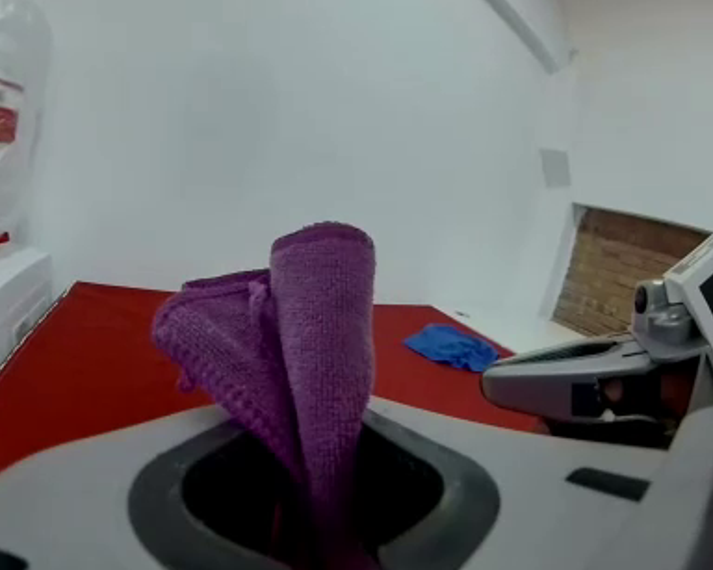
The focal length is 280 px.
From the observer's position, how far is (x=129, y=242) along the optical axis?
52.1 cm

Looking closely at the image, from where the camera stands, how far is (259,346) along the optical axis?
8.1 centimetres

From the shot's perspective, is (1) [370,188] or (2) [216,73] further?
(1) [370,188]

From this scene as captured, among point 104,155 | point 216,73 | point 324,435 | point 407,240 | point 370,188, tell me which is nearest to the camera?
point 324,435

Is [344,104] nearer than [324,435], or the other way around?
[324,435]

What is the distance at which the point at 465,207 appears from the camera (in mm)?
1095

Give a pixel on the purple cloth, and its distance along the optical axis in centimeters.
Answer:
[311, 342], 7.9 centimeters

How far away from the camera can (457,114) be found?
36.56 inches

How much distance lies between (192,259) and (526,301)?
166.2cm

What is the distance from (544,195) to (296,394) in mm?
1820

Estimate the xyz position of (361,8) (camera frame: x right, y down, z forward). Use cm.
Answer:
(4.9, -80.9, 61.0)

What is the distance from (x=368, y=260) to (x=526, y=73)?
167.3 centimetres

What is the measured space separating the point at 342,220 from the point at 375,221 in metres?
0.124

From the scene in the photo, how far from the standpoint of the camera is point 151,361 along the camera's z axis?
1.238 feet

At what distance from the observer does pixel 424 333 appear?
2.740 feet

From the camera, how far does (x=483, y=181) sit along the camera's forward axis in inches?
43.77

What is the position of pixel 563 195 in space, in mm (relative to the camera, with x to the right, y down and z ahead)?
(1159, -459, 1370)

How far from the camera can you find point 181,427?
6.6 cm
